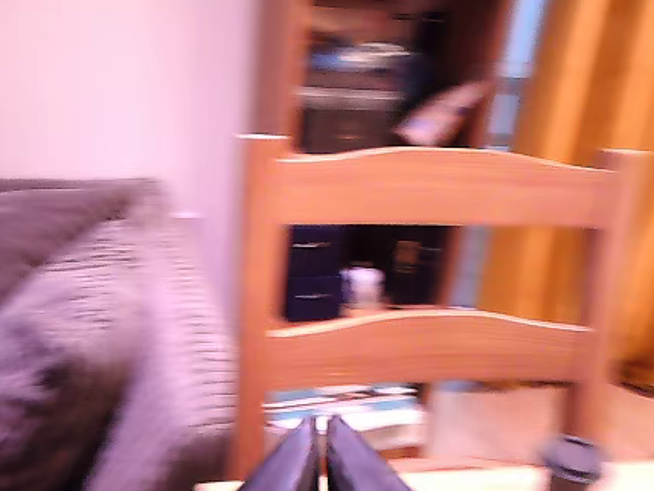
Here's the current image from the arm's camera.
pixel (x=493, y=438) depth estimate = 1.683 m
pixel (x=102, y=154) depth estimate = 1.310 m
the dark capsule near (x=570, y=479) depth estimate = 0.346 m
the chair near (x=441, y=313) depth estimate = 0.565 m
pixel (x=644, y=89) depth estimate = 1.563 m
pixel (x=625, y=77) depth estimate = 1.545 m
